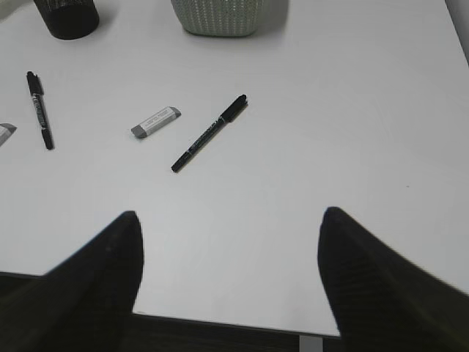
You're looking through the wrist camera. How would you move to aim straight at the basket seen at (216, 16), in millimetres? 13 millimeters left and 50 millimeters up
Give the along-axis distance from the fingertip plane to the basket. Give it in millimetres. 438 millimeters
